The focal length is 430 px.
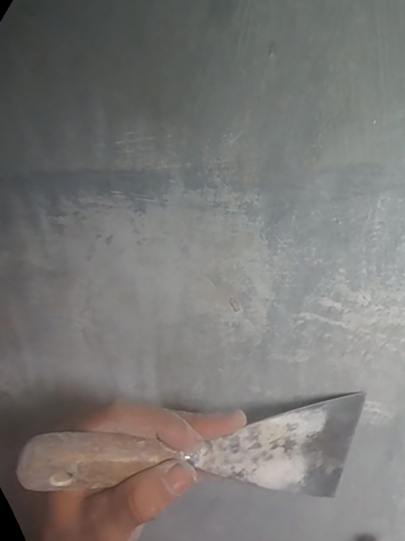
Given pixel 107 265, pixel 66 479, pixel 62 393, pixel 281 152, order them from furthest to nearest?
1. pixel 62 393
2. pixel 107 265
3. pixel 281 152
4. pixel 66 479

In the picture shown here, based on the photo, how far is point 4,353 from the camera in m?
0.325

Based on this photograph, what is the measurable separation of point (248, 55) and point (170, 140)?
59 mm

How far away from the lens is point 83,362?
0.301 meters

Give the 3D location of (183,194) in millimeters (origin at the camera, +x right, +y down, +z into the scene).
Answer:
(-11, -43, 246)

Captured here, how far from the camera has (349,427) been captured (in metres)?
0.243

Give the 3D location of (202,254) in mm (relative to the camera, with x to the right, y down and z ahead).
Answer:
(0, -9, 251)

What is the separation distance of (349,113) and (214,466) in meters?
0.192

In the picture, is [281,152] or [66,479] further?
[281,152]

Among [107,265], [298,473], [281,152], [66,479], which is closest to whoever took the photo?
[66,479]

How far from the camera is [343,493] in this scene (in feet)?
0.846

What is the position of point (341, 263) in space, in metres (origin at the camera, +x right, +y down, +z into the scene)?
(0.073, -0.004, 0.226)

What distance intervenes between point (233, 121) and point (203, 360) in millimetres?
140

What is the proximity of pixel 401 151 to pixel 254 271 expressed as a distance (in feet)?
0.311

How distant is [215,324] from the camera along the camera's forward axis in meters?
0.258

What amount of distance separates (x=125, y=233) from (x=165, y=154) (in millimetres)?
54

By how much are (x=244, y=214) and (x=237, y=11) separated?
9.9 centimetres

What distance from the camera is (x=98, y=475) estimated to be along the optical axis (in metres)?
0.200

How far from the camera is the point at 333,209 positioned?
0.221m

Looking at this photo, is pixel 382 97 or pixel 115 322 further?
pixel 115 322

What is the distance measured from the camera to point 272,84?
0.706 ft

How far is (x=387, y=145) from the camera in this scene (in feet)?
0.678

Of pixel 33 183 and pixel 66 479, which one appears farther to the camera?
pixel 33 183
